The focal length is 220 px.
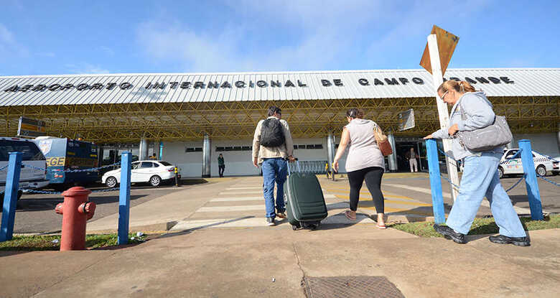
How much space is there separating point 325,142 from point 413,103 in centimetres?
825

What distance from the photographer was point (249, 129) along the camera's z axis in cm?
2044

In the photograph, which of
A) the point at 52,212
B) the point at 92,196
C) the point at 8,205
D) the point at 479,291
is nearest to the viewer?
the point at 479,291

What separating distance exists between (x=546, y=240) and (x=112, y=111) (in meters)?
20.9

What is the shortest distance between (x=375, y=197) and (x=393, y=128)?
66.1 ft

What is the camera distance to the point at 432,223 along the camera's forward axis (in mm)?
2936

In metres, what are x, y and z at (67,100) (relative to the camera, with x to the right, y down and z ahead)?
(-15.36, -3.54, 16.12)

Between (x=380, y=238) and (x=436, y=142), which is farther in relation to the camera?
(x=436, y=142)

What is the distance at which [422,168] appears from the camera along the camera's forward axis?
22.9 metres

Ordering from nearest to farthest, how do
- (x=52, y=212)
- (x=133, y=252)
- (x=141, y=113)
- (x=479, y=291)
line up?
(x=479, y=291) → (x=133, y=252) → (x=52, y=212) → (x=141, y=113)

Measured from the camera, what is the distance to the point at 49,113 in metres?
16.2

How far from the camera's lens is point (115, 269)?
64.8 inches

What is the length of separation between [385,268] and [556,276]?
988 millimetres

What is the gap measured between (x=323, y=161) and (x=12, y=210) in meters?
20.6

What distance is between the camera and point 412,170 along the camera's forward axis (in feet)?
59.5

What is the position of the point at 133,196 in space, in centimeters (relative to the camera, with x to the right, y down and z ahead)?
(-494, 160, 752)

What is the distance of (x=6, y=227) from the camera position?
9.25ft

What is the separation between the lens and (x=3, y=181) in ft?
18.8

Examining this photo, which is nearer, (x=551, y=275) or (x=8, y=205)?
(x=551, y=275)

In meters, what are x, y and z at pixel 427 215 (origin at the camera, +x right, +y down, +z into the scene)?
(2.32, 1.05, 3.50)

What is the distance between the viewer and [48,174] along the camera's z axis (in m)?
7.13

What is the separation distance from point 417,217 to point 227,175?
19.6m

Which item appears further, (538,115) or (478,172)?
(538,115)
